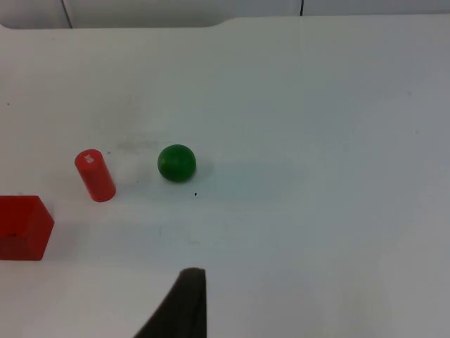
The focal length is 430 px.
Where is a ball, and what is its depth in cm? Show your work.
Position in the image: (176, 162)
Endpoints: (157, 163), (195, 163)
Apparent size = 195 - 157 = 38 px
Real size: about 4.2 cm
Distance = focal length * real size / apparent size = 430 * 4.2 / 38 = 47.5 cm
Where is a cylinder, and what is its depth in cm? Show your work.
Position in the image: (95, 175)
Endpoints: (83, 182), (107, 169)
Apparent size = sqrt((107 - 83)^2 + (182 - 169)^2) = 27 px
Real size: about 2.8 cm
Distance = focal length * real size / apparent size = 430 * 2.8 / 27 = 44.6 cm
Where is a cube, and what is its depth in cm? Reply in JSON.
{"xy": [21, 227], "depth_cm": 40.9}
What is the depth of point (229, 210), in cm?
47.1
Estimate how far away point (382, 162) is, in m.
0.507
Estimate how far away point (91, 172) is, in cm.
44.4
